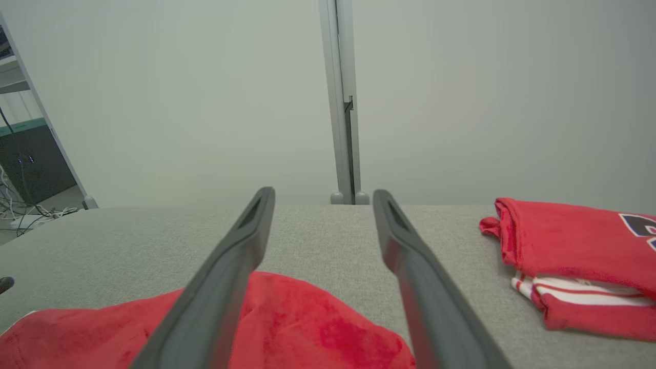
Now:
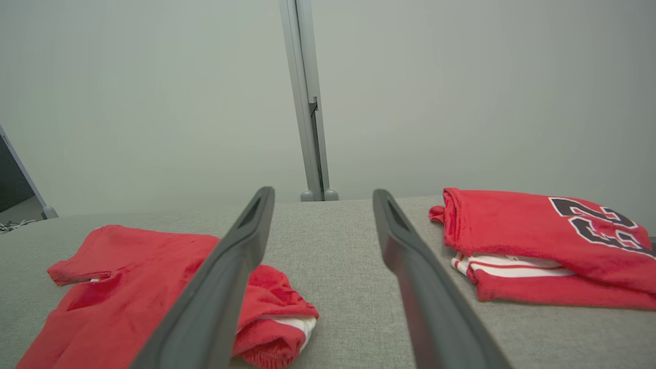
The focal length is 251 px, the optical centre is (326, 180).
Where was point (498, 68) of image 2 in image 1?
[553, 68]
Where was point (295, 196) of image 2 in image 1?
[327, 197]
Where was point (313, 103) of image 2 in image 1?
[349, 102]
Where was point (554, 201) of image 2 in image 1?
[626, 218]
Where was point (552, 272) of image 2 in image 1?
[631, 301]
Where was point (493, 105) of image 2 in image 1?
[545, 108]
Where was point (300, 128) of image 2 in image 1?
[333, 128]
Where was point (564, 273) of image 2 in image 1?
[644, 303]
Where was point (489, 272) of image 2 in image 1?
[558, 297]
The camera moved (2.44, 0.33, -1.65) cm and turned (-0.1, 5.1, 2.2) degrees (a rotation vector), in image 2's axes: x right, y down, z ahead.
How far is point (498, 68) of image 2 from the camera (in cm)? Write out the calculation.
Match in image 1: (553, 68)
Lens distortion: too large to triangulate
Estimated depth ≈ 54.7 cm
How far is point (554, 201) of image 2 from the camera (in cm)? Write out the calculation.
Match in image 1: (626, 218)
Lens distortion: too large to triangulate
Estimated depth ≈ 30.1 cm
